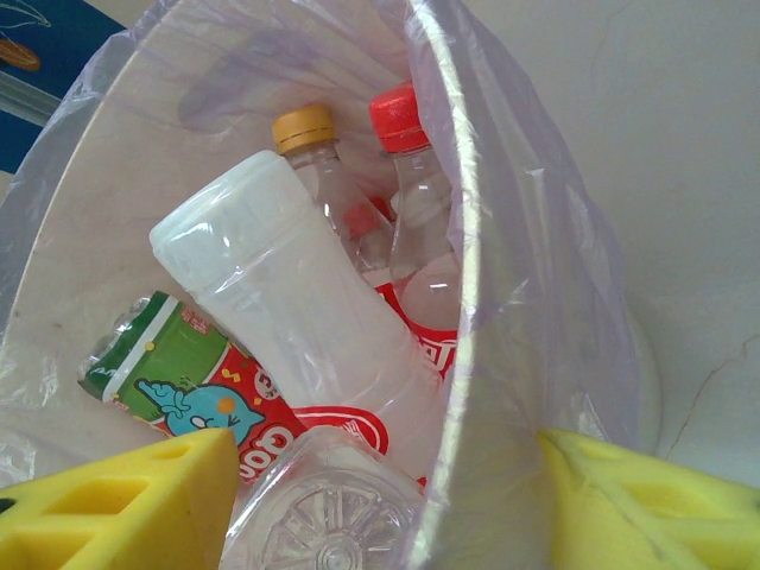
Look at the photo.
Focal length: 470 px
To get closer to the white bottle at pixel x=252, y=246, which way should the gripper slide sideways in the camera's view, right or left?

Left.

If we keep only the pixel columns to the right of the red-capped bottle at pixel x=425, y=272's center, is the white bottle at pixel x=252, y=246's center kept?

No.

